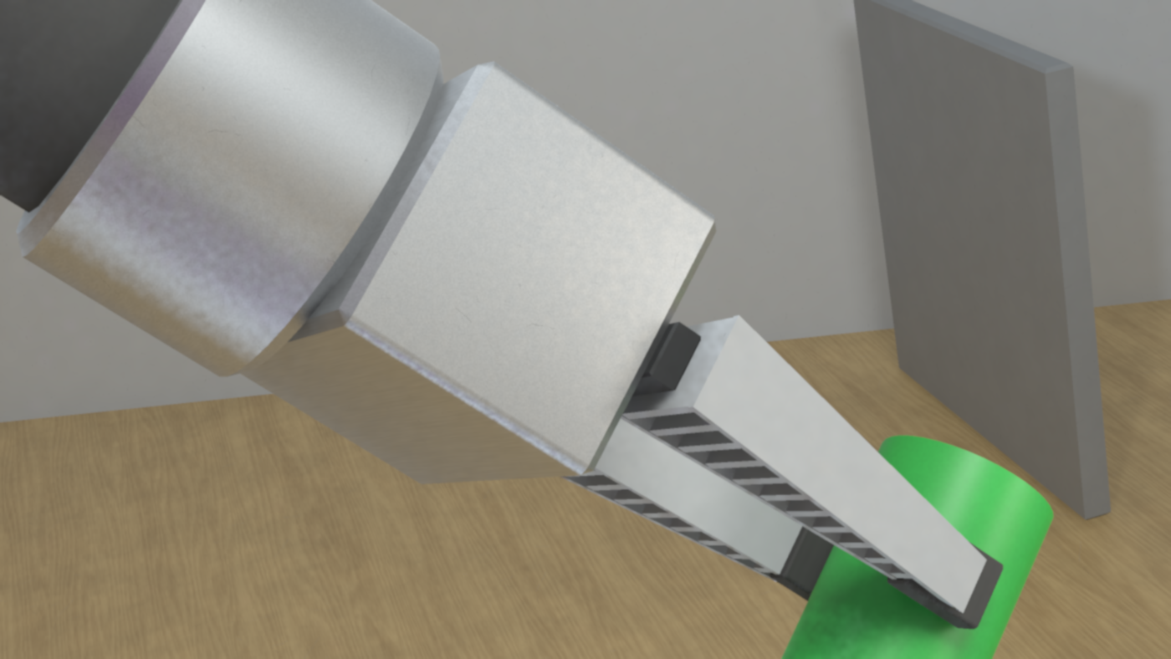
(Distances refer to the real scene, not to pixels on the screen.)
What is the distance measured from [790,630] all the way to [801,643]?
162.8 cm

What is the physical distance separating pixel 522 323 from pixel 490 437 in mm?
23

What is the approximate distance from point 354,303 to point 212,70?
0.148 ft

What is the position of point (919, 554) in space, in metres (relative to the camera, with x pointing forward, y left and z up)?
(0.387, -0.064, -0.043)

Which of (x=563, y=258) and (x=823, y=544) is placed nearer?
(x=563, y=258)

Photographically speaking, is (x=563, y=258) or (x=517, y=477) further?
(x=517, y=477)

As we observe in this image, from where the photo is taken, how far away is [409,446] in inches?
15.55

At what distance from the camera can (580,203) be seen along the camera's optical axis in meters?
0.35

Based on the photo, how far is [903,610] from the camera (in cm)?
40.3

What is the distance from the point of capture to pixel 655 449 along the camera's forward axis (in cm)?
42.6

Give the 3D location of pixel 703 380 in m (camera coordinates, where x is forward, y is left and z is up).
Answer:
(0.349, -0.021, -0.009)

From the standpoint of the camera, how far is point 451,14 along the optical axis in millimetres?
2589

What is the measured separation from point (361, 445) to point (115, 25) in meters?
0.12

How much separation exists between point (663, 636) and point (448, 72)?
905 mm

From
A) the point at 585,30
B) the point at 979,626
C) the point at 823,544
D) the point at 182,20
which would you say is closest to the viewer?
the point at 182,20

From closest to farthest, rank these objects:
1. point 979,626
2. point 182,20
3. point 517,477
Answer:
point 182,20, point 517,477, point 979,626

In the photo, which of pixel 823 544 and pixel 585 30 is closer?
pixel 823 544

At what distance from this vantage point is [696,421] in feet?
1.18

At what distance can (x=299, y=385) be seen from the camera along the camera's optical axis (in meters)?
0.39

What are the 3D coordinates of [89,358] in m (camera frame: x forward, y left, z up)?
(2.859, 0.706, -0.041)

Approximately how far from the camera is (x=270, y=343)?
351 millimetres

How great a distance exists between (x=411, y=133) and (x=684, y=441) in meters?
0.08

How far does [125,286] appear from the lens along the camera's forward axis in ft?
1.14
